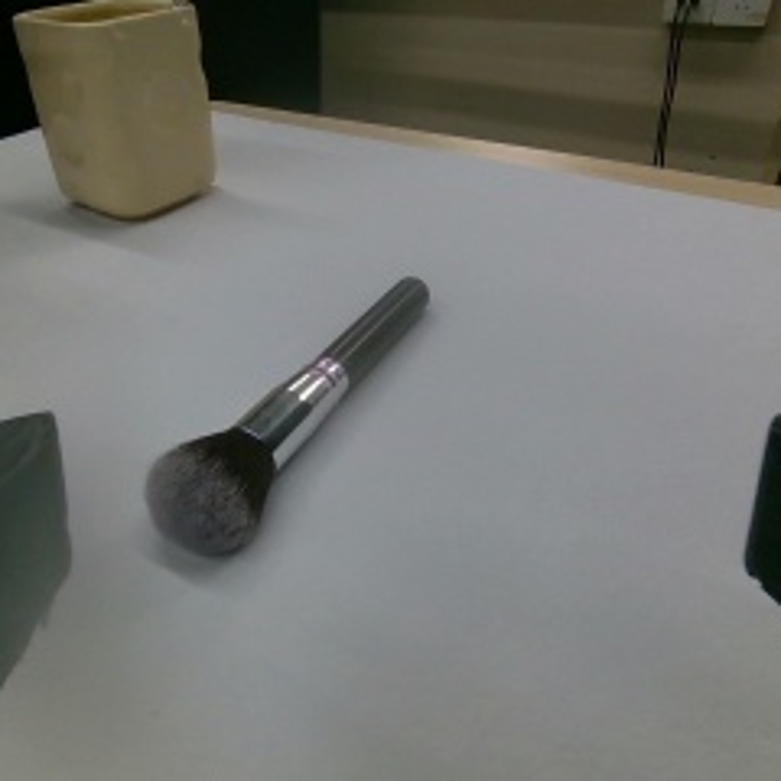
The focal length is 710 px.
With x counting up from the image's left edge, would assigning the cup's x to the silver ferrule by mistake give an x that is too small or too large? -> too small
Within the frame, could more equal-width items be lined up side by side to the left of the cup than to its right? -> no
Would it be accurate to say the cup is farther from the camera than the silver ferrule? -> yes
